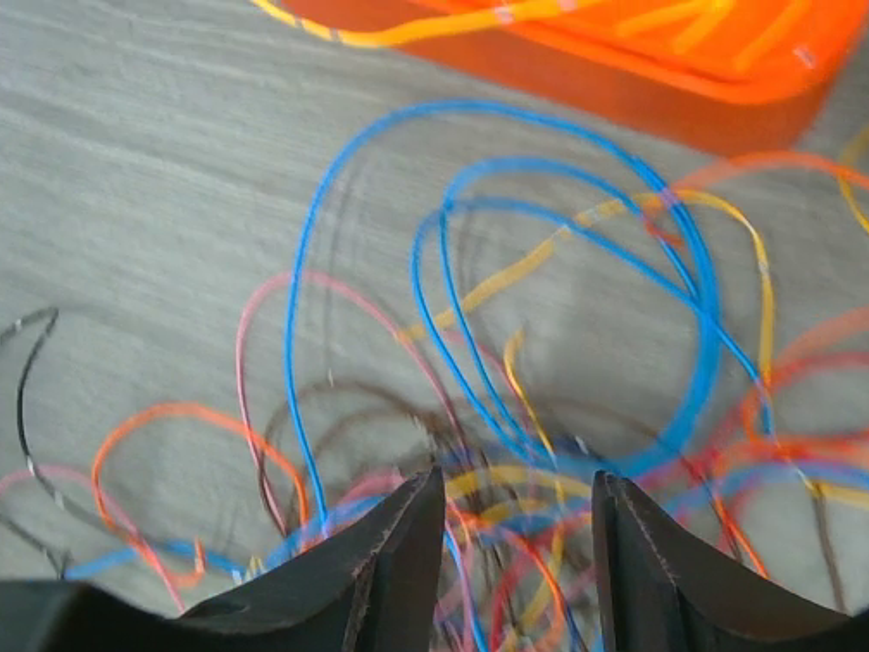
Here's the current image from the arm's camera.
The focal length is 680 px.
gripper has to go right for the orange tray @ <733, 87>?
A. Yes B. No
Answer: A
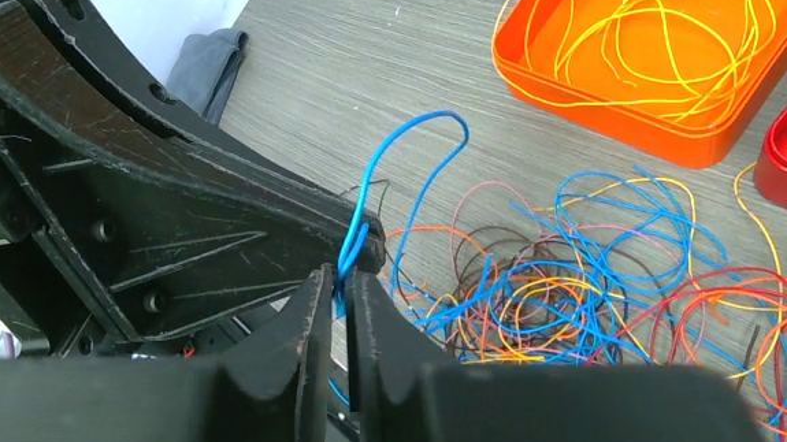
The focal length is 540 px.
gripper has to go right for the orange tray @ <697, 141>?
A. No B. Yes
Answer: B
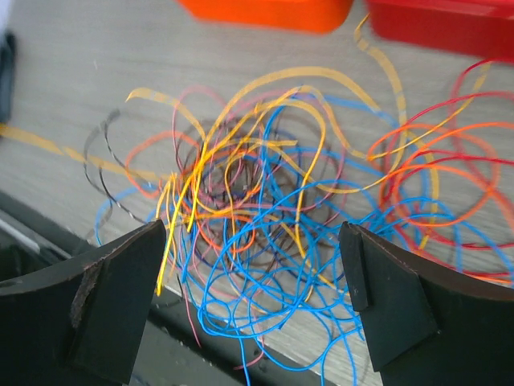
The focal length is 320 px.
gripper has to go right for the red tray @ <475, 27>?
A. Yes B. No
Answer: A
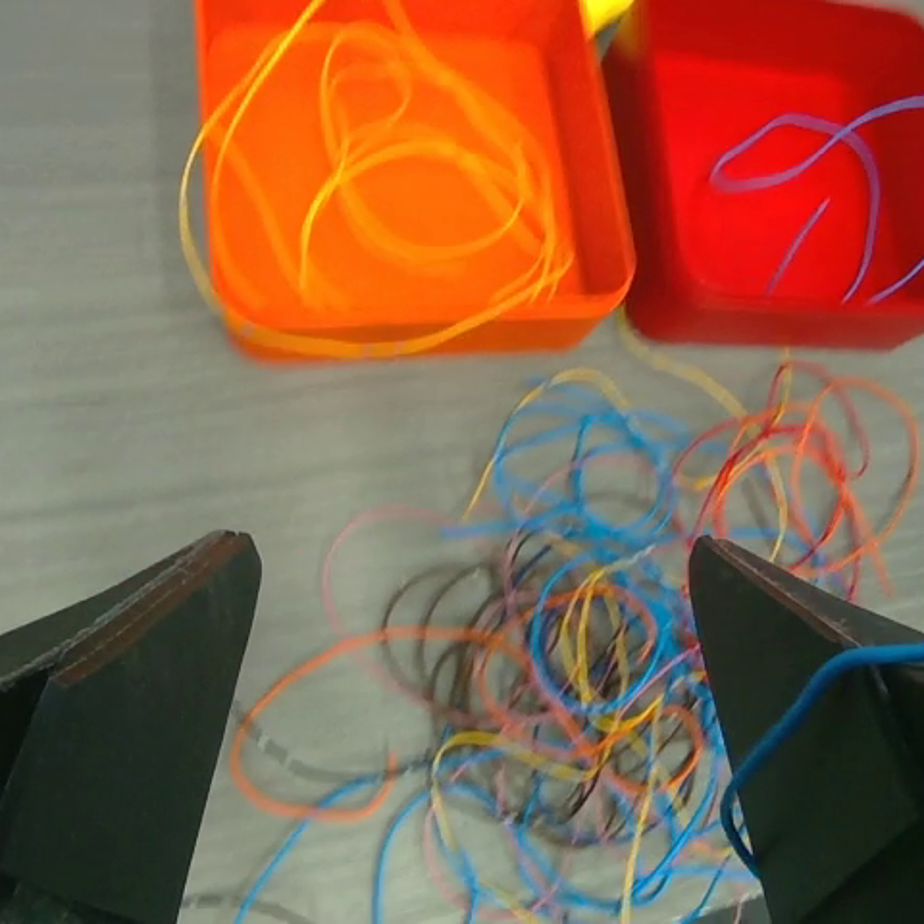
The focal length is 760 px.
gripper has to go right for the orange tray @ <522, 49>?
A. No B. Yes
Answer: B
